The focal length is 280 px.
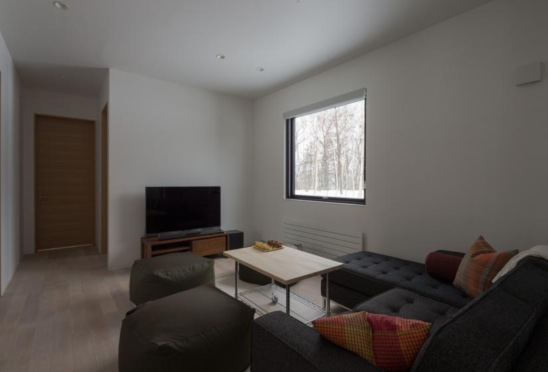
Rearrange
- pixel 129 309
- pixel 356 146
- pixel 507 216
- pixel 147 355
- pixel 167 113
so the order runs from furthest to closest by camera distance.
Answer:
pixel 167 113, pixel 356 146, pixel 129 309, pixel 507 216, pixel 147 355

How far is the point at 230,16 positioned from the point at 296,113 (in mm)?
1877

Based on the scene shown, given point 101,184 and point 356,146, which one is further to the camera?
point 101,184

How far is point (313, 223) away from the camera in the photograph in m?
3.90

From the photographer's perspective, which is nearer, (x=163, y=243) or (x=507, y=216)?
(x=507, y=216)

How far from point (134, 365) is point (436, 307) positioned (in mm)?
1762

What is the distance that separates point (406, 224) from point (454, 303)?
120cm

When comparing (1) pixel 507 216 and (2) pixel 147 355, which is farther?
(1) pixel 507 216

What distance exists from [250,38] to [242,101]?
2.16 metres

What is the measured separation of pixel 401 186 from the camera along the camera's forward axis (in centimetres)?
293

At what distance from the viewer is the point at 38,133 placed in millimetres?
4715

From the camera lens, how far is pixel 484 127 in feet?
7.72

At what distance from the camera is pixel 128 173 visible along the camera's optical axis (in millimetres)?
3893

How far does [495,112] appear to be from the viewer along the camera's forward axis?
2.30 meters

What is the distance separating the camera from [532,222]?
212cm

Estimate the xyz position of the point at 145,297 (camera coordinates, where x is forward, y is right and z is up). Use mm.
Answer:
(2459, -1138, -983)

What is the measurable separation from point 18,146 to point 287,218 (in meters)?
4.07

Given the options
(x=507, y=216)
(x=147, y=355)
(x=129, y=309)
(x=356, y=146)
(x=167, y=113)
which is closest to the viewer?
(x=147, y=355)

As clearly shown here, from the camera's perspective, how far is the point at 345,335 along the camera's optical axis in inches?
40.1

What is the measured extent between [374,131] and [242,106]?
105 inches

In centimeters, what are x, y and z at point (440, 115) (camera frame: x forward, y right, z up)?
(262, 157, 66)

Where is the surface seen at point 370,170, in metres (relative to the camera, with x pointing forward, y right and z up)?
(3.22, 1.12, 0.18)

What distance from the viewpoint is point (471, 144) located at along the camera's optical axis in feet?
7.97
